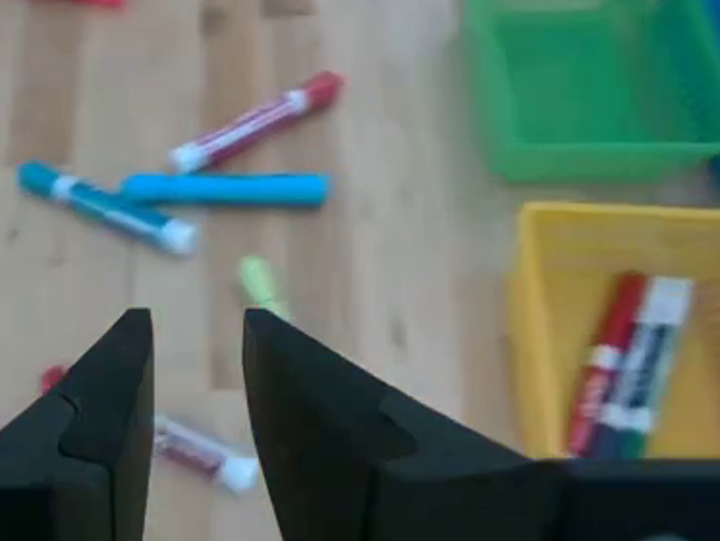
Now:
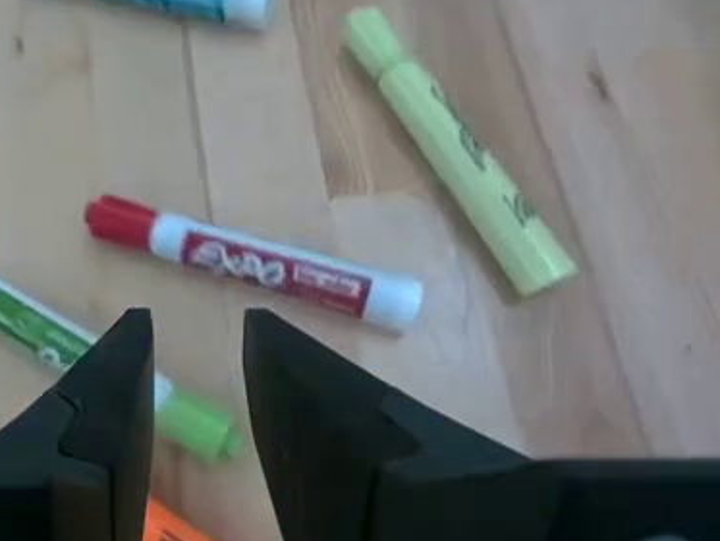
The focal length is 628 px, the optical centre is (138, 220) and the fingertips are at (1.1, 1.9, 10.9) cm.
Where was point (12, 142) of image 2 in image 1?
out of view
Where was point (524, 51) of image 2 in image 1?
[354, 302]
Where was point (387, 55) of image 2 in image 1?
[263, 294]
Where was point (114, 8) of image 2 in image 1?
[87, 220]
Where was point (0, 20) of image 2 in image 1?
[2, 213]
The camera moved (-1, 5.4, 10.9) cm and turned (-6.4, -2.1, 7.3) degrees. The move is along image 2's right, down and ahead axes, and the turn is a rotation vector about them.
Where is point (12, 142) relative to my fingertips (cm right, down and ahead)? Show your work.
In image 1: out of view, so can't triangulate
Depth ≈ 26.8 cm
Right of the camera = (x − centre x) × depth / focal length = (12 − 138) × 26.8 / 628 = -5.4 cm
Down from the camera = (y − centre y) × depth / focal length = (142 − 220) × 26.8 / 628 = -3.3 cm
From the fingertips = (right, down, depth) − fingertips = (-5.4, -3.3, 26.8) − (1.1, 1.9, 10.9) = (-6.5, -5.2, 15.9) cm
Between the fingers? no
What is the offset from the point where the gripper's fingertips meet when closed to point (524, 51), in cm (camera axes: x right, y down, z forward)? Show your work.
In image 1: (354, 302)
Lens distortion: small
With the camera's turn undone = (354, 302) rotated by (6.4, 2.1, -7.3) degrees = (383, 202)
Disparity in y = 202 − 51 = 151 px
Pixels from centre = 202 − 220 = -18 px
Depth = (focal length × move down − pixels from centre × move ahead) / disparity = (628 × 5.4 − (-18) × 10.9) / 151 = (3391.2 − (-196.2)) / 151 = 3587.4 / 151 = 23.8 cm
Right of the camera ≈ 14.8 cm
Down from the camera ≈ -6.5 cm
From the fingertips = (right, down, depth) − fingertips = (14.8, -6.5, 23.8) − (1.1, 1.9, 10.9) = (13.7, -8.4, 12.9) cm
Between the fingers? no
